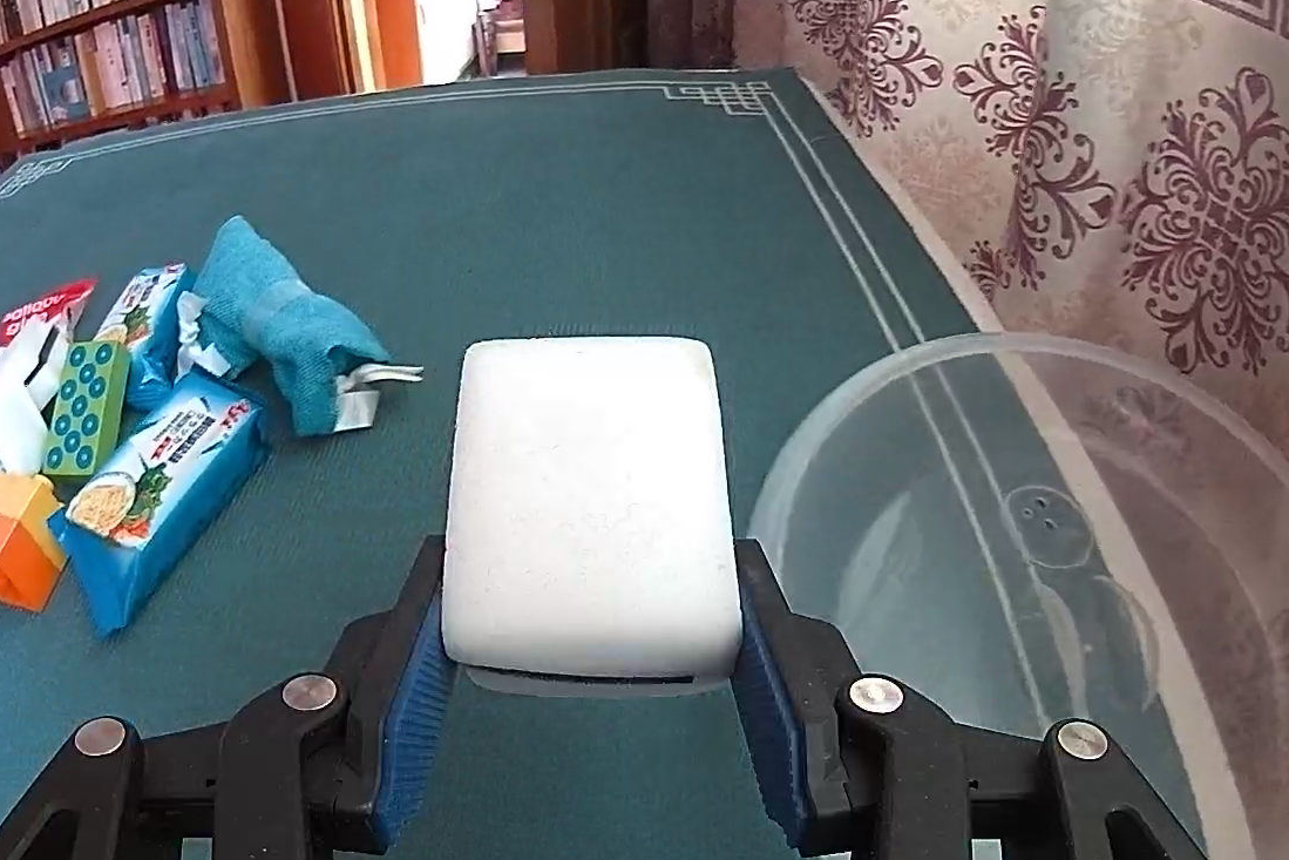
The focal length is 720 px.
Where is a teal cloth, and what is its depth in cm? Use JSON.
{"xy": [257, 305], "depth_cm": 26.5}
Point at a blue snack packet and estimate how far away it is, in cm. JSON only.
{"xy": [165, 485], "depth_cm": 21.6}
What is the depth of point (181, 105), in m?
1.34
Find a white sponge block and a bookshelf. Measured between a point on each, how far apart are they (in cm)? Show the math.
White sponge block: pixel (589, 554), depth ≈ 10.5 cm
Bookshelf: pixel (127, 8), depth ≈ 120.0 cm
Offset across the image ≈ 129.4 cm
Depth offset = 120.0 - 10.5 = 109.5 cm
Distance = √(offset across the image² + depth offset²) = √(129.4² + 109.5²) = 169.5 cm
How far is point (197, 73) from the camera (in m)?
1.32
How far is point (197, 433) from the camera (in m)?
0.23
